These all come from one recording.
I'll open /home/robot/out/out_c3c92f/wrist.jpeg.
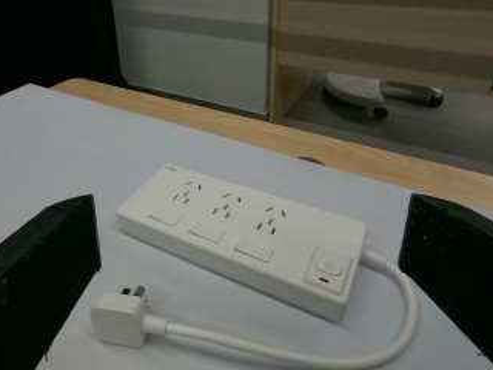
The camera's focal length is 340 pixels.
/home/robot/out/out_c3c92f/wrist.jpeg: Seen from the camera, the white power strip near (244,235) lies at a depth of 28.3 cm.
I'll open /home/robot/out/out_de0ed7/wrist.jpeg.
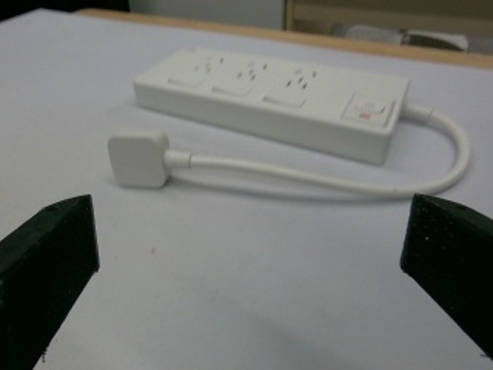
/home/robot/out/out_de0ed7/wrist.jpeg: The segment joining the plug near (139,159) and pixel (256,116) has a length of 9.2 cm.
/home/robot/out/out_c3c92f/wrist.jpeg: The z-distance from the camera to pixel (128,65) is 184.2 cm.
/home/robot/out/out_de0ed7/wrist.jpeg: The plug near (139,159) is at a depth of 20.6 cm.
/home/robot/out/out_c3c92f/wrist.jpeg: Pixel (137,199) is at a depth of 31.9 cm.
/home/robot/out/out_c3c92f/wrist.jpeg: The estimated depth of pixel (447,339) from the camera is 24.2 cm.
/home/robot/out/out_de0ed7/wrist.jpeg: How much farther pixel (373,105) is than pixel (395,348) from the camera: 9.3 cm.
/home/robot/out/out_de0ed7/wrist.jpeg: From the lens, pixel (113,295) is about 15.9 cm away.
